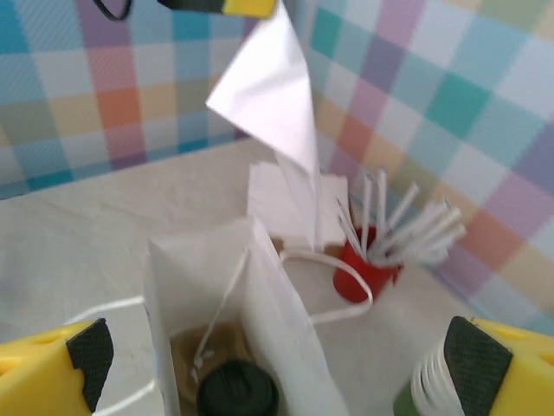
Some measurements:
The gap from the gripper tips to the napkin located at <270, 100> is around 205 millimeters.
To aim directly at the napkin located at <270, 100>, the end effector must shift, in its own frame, up.
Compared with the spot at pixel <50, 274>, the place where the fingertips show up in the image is lower.
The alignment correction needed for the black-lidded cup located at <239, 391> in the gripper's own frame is 38 millimeters left and 258 millimeters down.
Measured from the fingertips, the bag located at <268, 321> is 309 millimeters away.
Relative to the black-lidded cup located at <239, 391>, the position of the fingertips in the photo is higher.
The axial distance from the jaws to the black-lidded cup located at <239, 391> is 168 millimeters.
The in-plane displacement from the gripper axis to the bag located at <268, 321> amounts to 7 millimeters left and 213 millimeters down.
